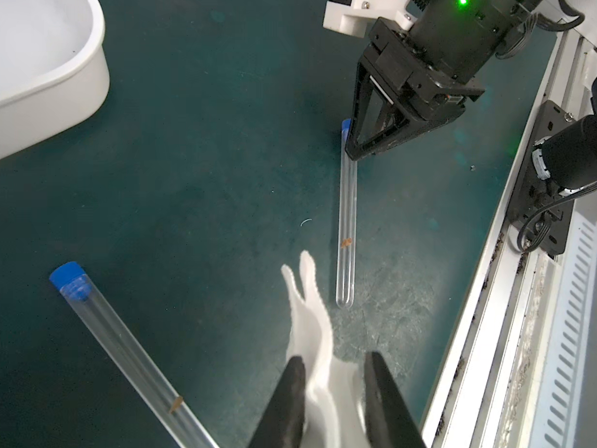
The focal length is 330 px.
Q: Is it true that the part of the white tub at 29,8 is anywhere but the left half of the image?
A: No.
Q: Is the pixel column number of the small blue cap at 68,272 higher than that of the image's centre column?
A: No.
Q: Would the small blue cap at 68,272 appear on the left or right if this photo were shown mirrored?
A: Right.
